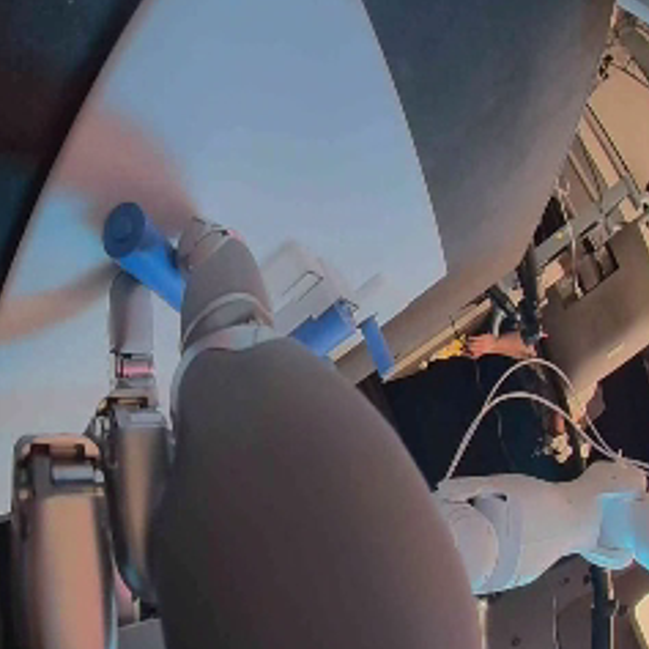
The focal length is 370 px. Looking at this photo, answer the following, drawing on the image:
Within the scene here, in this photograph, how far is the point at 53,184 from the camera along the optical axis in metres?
0.071

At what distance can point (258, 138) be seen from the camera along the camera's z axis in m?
0.106

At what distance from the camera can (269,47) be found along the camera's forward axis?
84 mm

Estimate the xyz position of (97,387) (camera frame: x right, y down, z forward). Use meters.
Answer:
(-0.111, 0.023, 0.157)

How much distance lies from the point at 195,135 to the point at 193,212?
0.026 meters

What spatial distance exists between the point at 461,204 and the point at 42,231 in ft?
0.829

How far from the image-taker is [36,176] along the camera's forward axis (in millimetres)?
68

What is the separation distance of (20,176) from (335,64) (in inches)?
3.44

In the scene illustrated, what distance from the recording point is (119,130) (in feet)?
0.242

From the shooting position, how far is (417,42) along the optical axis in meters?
0.115

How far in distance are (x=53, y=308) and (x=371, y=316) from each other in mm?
255

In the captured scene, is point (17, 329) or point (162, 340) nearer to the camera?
point (17, 329)

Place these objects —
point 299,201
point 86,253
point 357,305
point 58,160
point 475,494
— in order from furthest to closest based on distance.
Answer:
point 475,494
point 357,305
point 299,201
point 86,253
point 58,160

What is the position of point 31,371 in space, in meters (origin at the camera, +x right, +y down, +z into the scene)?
(-0.113, 0.012, 0.113)

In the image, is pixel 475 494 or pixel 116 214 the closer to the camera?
pixel 116 214

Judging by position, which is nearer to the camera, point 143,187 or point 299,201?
point 143,187

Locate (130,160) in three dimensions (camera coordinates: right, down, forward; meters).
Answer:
(-0.046, -0.035, 0.082)

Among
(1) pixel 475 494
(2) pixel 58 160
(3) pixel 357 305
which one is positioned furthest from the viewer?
(1) pixel 475 494

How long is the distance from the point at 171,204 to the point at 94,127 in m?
0.035

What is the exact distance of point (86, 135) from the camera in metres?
0.069

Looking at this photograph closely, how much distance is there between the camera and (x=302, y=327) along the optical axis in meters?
0.201

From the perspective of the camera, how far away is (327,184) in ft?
0.478

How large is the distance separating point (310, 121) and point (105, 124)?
0.063 metres
